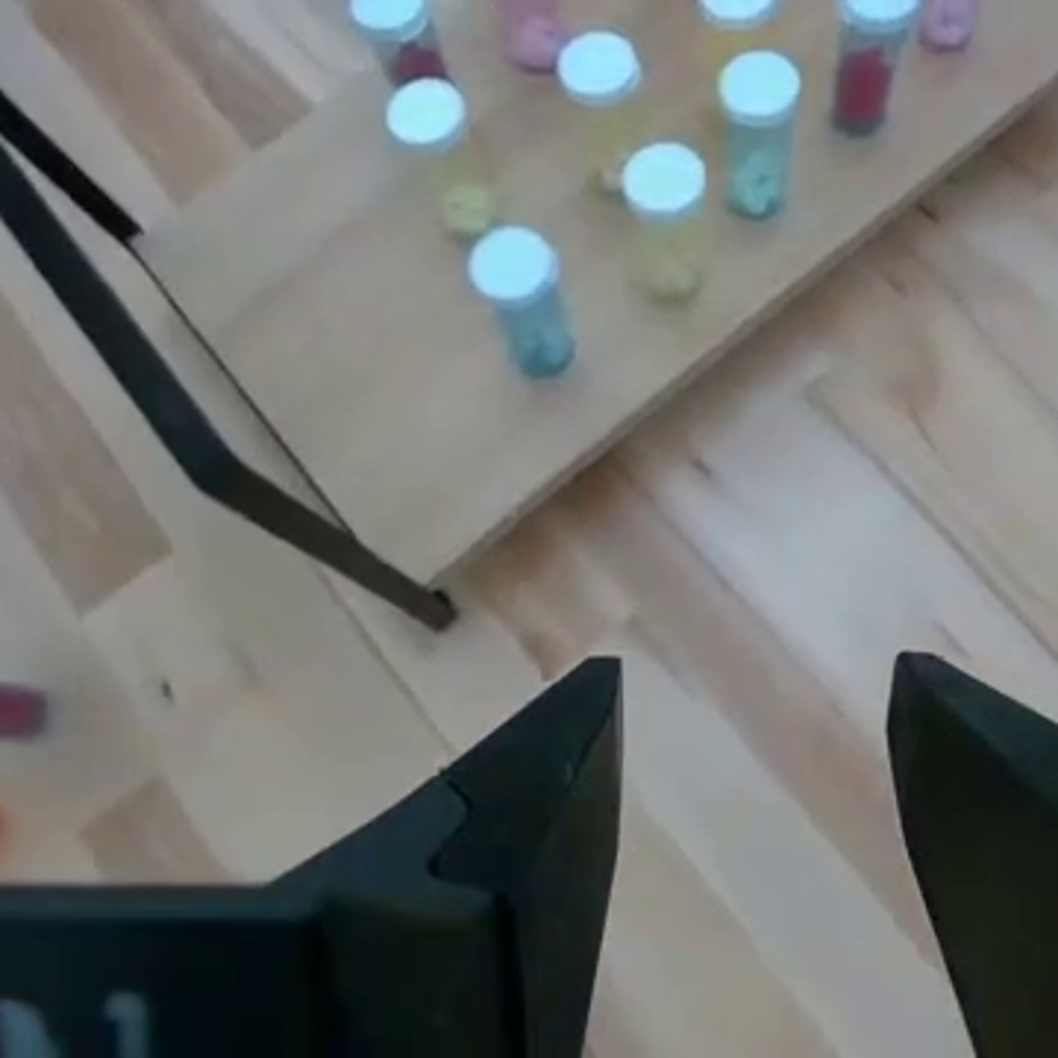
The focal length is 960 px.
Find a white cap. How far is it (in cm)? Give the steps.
Position in the image: (595, 63)
Edge pixels: (556, 69), (639, 69)
Apparent span = 639 - 556 = 83 px
Real span ~ 2.8 cm
Depth = focal length * real span / apparent span = 960 * 2.8 / 83 = 32.4 cm
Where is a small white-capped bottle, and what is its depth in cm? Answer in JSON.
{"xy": [668, 174], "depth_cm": 31.0}
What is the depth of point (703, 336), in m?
0.36
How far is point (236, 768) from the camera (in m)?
0.37
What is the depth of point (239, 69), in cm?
46.6
